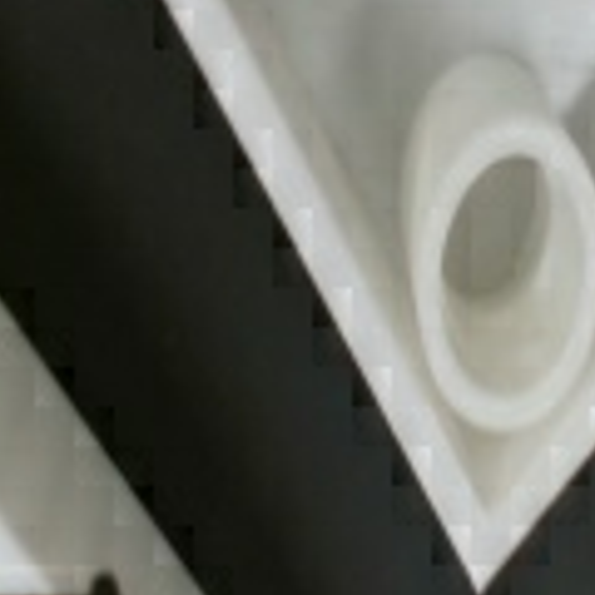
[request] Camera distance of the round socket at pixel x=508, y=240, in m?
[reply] 0.154 metres
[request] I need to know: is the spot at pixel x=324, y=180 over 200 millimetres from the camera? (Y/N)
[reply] N
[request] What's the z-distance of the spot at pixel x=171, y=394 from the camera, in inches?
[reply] 6.3 inches
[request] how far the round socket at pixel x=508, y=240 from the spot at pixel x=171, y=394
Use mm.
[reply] 70 millimetres
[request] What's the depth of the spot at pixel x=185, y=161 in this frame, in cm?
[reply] 15.0 centimetres
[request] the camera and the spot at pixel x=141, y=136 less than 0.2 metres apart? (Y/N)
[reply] Y
